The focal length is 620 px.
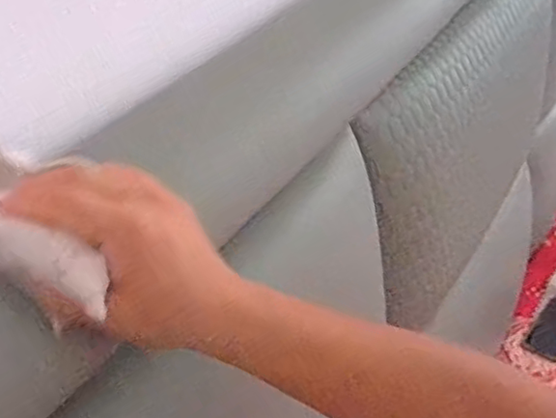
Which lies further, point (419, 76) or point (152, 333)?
point (419, 76)

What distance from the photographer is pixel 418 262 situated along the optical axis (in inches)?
27.93

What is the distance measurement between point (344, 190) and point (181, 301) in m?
0.334

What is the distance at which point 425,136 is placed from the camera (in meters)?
0.657

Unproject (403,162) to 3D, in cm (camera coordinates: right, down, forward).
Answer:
(12.6, -4.5, 64.1)

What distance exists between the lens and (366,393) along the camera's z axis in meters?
0.341

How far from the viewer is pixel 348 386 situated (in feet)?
1.116

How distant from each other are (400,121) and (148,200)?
0.379m

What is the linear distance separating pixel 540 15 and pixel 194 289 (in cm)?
89.9

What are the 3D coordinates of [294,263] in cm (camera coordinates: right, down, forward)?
(1.7, 5.7, 63.7)

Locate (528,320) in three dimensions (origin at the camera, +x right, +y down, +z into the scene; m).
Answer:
(0.517, 0.233, 1.294)

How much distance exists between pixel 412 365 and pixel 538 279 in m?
1.120

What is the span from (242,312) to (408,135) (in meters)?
0.370

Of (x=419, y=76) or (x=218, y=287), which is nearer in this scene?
(x=218, y=287)

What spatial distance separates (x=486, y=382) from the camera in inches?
13.20

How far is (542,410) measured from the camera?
0.323m

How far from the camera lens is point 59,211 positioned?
300 mm

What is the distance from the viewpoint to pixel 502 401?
1.083 feet

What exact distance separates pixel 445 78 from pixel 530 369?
2.425 feet

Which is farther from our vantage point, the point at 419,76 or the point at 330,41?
the point at 330,41

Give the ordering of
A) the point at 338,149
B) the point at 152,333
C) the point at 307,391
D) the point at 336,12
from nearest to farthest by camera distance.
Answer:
1. the point at 152,333
2. the point at 307,391
3. the point at 338,149
4. the point at 336,12

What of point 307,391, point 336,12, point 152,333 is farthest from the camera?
point 336,12

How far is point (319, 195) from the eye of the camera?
0.624 m
